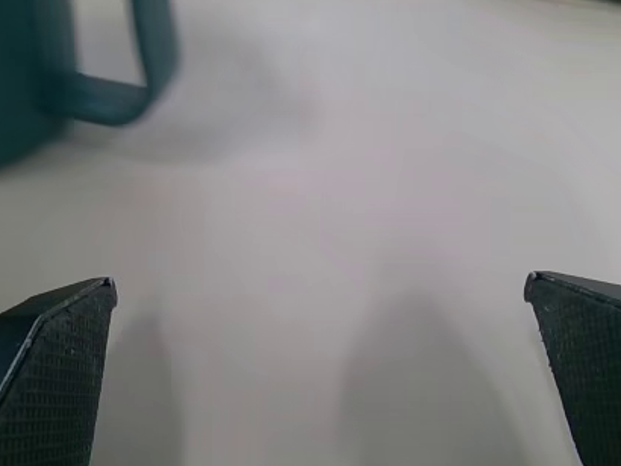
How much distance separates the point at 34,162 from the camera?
5.68 inches

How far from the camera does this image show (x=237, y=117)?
0.166 meters

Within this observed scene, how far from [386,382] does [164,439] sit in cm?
4.1

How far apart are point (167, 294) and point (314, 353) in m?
0.031

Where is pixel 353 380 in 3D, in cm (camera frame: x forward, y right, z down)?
(10.9, 0.8, 2.7)

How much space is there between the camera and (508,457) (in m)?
0.101

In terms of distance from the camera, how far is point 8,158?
0.459ft

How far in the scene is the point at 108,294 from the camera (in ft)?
0.294

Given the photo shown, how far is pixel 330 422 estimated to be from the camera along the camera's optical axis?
10.2 cm

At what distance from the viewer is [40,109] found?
139mm

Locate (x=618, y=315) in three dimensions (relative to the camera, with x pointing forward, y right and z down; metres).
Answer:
(0.079, 0.039, 0.011)

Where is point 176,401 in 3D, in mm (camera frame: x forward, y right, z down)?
(100, -23, 29)

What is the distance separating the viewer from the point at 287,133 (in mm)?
164

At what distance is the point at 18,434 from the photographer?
6.0cm

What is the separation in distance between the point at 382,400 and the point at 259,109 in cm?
9.5
